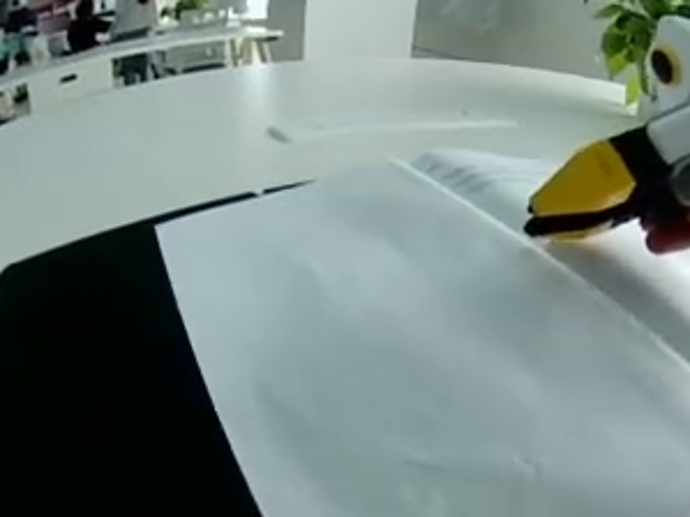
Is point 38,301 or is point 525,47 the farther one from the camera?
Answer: Point 525,47
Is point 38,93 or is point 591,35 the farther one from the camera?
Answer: Point 591,35
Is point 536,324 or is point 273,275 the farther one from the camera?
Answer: Point 273,275
